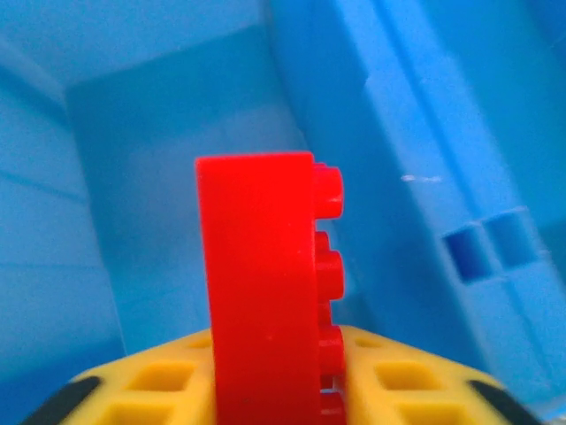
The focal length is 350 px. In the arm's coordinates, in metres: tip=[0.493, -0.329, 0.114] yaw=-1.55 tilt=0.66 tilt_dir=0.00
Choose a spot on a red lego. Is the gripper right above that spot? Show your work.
Red lego: pixel (274, 270)
Where the gripper would land: (283, 342)
Gap right in the image ≈ -0.002 m
Gap up in the image ≈ 0.017 m
Image right, in the arm's axes = (cos(yaw), sin(yaw)) = (cos(-1.55), sin(-1.55)) = (0.021, -1.000)
Image up, in the arm's axes = (-sin(yaw), cos(yaw)) = (1.000, 0.021)
Move = gap right × image right + gap up × image up = -0.002 × (0.021, -1.000) + 0.017 × (1.000, 0.021) = (0.017, 0.002) m
Target = tip + move = (0.493, -0.329) + (0.017, 0.002) = (0.510, -0.327) m
Length of the move = √(0.017² + 0.002²) = 0.017 m
Lined up (within 0.02 m)? 0.017 < 0.02, so yes
